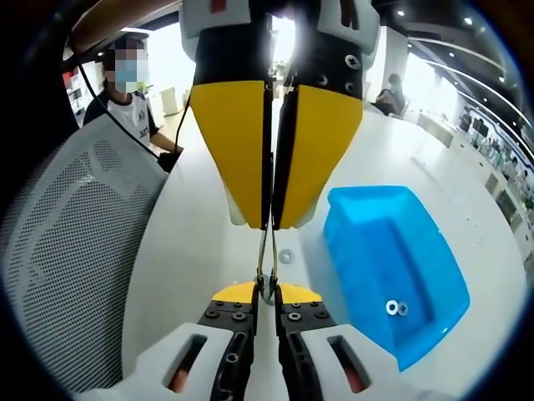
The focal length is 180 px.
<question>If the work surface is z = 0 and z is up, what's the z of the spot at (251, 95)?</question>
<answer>Approx. 0.146 metres</answer>
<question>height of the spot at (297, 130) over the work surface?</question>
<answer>Approx. 0.137 metres</answer>
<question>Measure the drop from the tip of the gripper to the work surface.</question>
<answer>Approx. 0.022 metres</answer>
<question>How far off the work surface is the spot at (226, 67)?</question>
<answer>Approx. 0.154 metres</answer>
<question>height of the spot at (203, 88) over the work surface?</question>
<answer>Approx. 0.149 metres</answer>
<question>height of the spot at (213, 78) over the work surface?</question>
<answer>Approx. 0.152 metres</answer>
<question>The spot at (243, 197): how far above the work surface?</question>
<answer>Approx. 0.118 metres</answer>
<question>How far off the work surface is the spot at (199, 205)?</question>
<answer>Approx. 0.000 metres</answer>
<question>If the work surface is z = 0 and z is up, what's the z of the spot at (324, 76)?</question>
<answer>Approx. 0.153 metres</answer>
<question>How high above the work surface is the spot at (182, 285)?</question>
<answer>Approx. 0.000 metres</answer>
